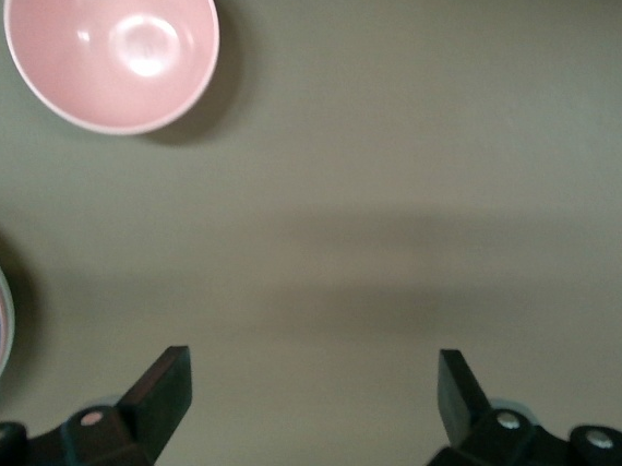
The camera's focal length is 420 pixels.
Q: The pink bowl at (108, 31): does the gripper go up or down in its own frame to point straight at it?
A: It's up in the gripper's frame.
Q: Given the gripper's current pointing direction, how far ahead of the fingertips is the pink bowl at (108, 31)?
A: I'd say 0.172 m.
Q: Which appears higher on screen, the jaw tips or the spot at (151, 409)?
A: In the picture, the jaw tips appear higher than the spot at (151, 409).
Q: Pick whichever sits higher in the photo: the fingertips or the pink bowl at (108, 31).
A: In the photo, the pink bowl at (108, 31) appears higher than the fingertips.
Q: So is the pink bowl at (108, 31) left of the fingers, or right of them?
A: That's left.
